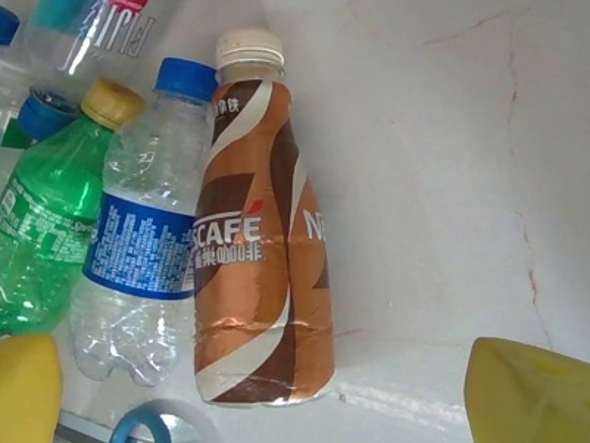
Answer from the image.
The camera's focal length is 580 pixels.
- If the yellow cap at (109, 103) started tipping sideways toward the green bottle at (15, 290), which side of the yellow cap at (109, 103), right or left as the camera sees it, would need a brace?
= left
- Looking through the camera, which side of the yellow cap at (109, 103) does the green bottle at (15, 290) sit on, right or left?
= left
